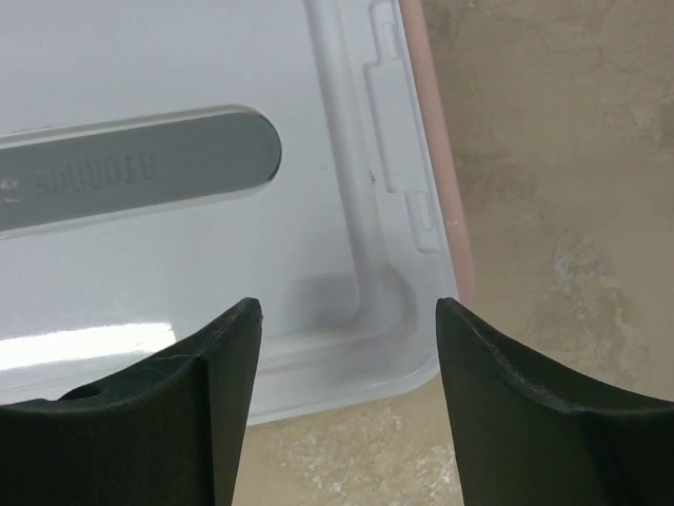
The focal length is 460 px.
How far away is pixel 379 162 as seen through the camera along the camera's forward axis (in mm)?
195

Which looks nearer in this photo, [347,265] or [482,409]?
[482,409]

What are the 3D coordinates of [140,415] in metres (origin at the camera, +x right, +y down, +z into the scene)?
(-0.028, 0.023, 0.065)

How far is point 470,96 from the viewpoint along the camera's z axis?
1.187 feet

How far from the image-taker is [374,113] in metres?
0.196

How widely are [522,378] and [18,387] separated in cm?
18.8

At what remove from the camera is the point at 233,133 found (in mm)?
193

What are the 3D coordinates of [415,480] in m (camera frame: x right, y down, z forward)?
(0.059, 0.170, 0.337)

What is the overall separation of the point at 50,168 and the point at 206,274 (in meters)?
0.075

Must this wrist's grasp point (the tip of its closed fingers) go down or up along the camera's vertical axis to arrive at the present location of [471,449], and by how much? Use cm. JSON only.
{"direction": "down", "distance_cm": 2.8}

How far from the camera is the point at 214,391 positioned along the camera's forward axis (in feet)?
0.321

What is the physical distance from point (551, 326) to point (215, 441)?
1.057ft

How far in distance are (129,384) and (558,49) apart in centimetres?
41.1

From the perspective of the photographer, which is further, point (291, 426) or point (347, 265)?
point (291, 426)

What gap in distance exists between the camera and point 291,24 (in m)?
0.197

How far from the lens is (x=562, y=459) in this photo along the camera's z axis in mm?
59

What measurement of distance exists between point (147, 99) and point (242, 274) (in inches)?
3.23

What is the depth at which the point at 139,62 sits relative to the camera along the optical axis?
0.192 m

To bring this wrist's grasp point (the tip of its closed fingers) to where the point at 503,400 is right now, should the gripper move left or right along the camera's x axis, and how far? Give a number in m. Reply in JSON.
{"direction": "right", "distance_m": 0.026}

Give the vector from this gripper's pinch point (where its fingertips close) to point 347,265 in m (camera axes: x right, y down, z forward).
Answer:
(0.001, -0.013, 0.042)

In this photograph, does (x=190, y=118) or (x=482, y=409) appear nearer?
(x=482, y=409)

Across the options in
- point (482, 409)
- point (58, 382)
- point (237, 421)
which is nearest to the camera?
point (482, 409)

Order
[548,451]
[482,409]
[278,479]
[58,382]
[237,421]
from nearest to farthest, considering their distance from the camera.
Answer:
[548,451], [482,409], [237,421], [58,382], [278,479]

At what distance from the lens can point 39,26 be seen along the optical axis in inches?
7.46

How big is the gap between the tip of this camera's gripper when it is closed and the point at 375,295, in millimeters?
44

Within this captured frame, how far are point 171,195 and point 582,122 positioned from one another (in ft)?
1.095

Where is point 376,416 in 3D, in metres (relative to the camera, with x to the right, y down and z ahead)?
(0.030, 0.122, 0.338)
